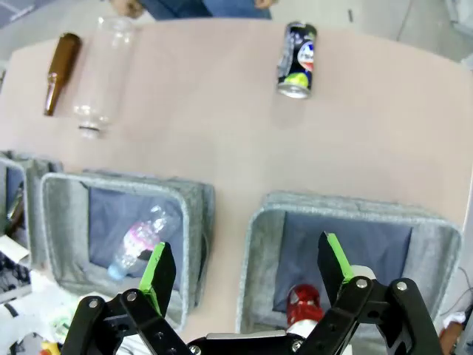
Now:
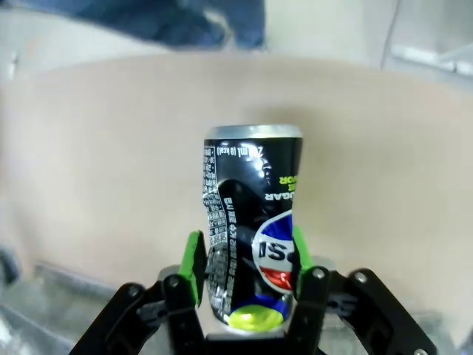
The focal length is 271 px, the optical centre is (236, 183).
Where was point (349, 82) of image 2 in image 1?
[335, 37]
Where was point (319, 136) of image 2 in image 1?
[319, 62]
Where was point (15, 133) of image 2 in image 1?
[102, 62]
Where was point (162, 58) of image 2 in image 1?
[232, 20]
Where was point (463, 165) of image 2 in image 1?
[412, 85]
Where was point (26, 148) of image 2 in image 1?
[112, 71]
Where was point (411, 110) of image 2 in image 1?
[372, 52]
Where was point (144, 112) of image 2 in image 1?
[216, 46]
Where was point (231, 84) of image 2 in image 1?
[270, 35]
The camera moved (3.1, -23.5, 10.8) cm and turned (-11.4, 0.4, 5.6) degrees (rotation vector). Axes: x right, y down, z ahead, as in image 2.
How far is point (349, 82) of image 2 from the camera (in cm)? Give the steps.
Same point in image 1: (335, 37)
Lens distortion: too large to triangulate
Estimated depth: about 21.7 cm
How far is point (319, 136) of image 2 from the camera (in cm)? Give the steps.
Same point in image 1: (319, 62)
Lens distortion: too large to triangulate
Estimated depth: about 23.4 cm
